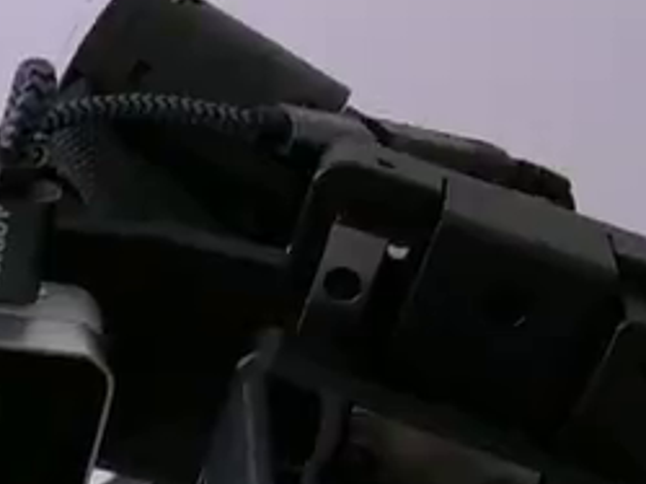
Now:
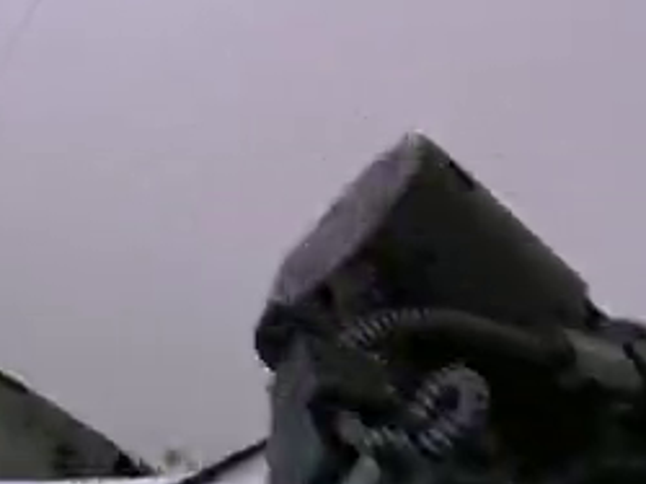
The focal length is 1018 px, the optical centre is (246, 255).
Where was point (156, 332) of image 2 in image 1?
hidden
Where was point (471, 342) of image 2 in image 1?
moved
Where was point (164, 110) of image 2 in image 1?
hidden
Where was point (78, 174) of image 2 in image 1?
hidden
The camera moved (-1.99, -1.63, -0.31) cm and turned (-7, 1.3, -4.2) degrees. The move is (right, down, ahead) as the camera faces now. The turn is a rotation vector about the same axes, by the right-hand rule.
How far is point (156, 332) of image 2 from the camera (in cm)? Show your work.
Same point in image 1: hidden, so can't triangulate
Depth by eye: about 87.9 cm
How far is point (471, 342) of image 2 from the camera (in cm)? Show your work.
Same point in image 1: it moved, so can't triangulate
Depth by eye: about 21.5 cm
